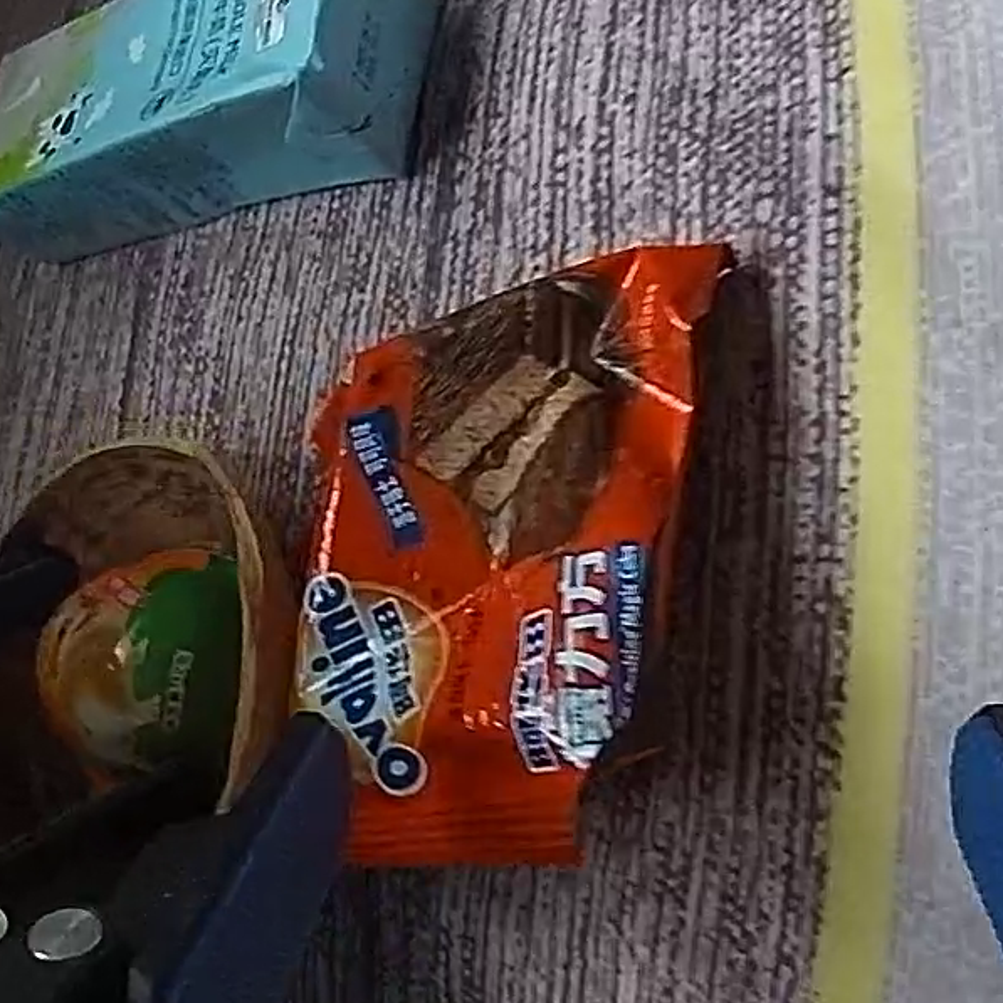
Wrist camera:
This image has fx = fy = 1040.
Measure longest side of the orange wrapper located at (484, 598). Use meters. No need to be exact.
Approximately 0.09 meters.
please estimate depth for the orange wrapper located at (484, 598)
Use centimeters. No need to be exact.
Approximately 14 centimeters.
